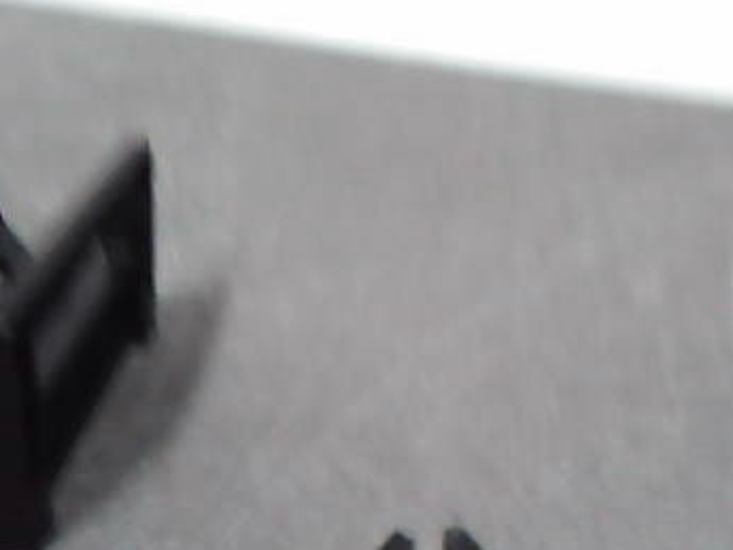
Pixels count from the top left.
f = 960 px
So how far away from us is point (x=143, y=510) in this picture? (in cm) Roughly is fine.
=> 28 cm
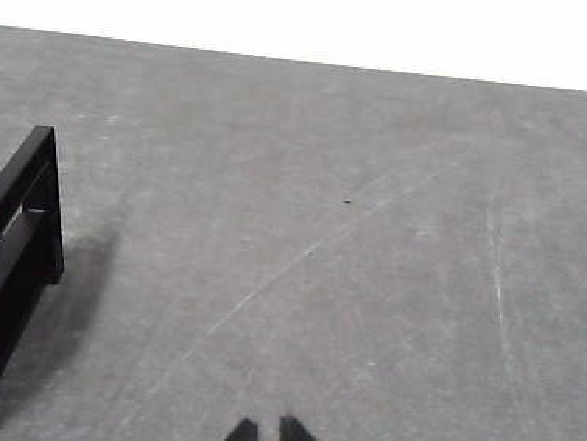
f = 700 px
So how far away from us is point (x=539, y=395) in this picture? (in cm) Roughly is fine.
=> 32 cm
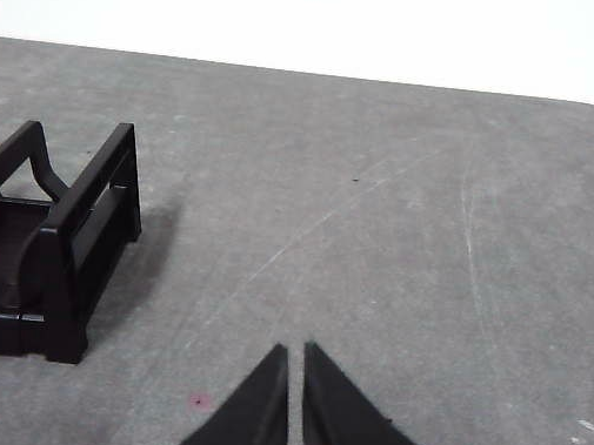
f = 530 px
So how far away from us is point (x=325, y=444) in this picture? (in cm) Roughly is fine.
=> 9 cm
